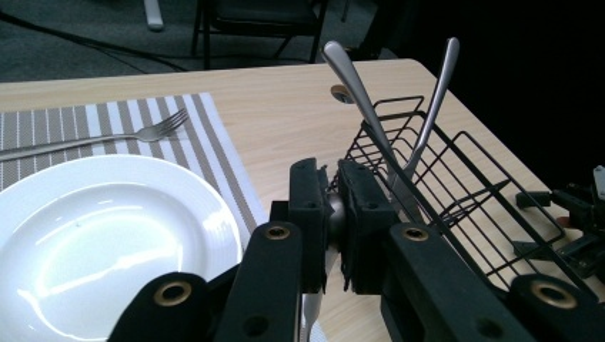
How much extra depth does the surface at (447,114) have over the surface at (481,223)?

Along the viewing axis, the surface at (447,114) lies beyond the surface at (481,223) by 14.4cm.

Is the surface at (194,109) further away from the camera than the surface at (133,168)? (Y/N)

Y

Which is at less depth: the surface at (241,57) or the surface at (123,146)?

Weighing the surface at (241,57) against the surface at (123,146) for camera distance, the nearer is the surface at (123,146).

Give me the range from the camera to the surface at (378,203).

The camera sees the surface at (378,203) at a depth of 8.2cm.

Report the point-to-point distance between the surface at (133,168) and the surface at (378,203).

Measured in 3D, the distance from the surface at (133,168) to the surface at (378,203) is 28.3cm.

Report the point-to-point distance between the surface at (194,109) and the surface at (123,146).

The vector from the surface at (194,109) to the surface at (123,146) has a length of 10.2cm.

